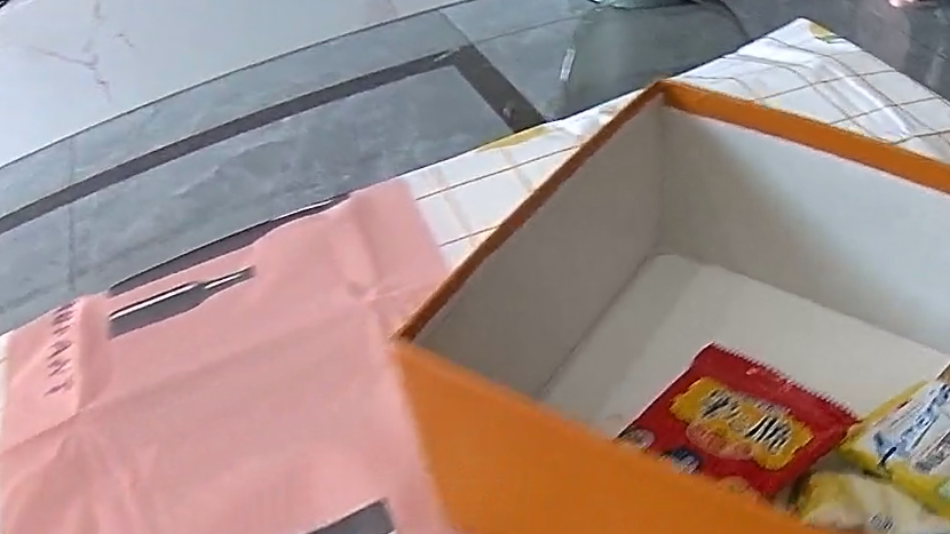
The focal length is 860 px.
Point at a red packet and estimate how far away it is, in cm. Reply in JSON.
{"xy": [743, 431], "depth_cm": 36.7}
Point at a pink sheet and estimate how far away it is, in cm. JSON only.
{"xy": [199, 420], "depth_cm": 41.2}
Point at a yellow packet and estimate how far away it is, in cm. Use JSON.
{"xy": [943, 448], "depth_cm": 34.9}
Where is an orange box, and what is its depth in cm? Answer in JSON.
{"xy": [600, 500], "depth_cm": 28.8}
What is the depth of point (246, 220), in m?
1.196
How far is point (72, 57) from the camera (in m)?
1.306
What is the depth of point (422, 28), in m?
1.583
